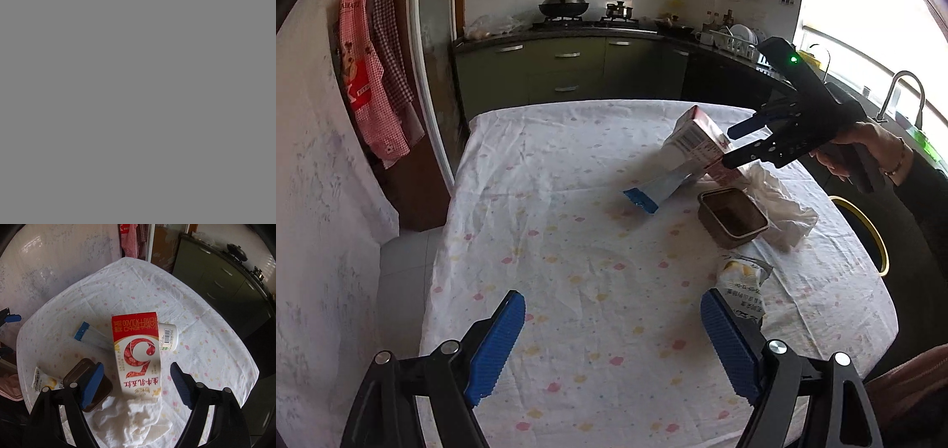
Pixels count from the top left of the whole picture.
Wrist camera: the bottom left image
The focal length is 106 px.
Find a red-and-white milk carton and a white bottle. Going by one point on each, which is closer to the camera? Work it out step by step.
Red-and-white milk carton: pixel (138, 351), depth ~ 11.7 cm
White bottle: pixel (168, 337), depth ~ 15.1 cm
Comparison: 11.7 < 15.1
Closer to the camera: red-and-white milk carton
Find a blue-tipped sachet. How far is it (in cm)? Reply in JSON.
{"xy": [91, 336], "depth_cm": 17.6}
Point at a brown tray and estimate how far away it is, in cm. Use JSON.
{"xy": [103, 388], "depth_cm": 13.3}
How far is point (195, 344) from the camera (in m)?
0.195
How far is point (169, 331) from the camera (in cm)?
15.4
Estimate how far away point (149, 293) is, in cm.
25.5
